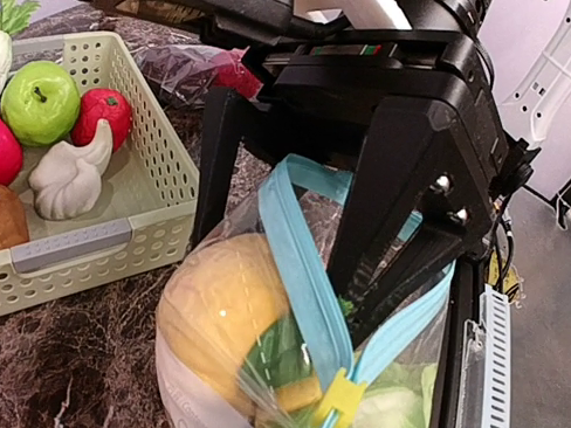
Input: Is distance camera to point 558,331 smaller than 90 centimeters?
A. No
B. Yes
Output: B
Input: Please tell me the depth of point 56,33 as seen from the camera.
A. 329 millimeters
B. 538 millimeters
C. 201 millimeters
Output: B
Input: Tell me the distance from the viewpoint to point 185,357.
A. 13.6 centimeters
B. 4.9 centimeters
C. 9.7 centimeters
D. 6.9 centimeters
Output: C
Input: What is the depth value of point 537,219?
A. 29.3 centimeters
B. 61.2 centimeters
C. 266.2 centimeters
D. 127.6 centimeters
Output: B
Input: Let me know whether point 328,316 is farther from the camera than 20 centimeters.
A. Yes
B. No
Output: B
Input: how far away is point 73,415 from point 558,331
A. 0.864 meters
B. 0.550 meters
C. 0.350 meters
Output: B
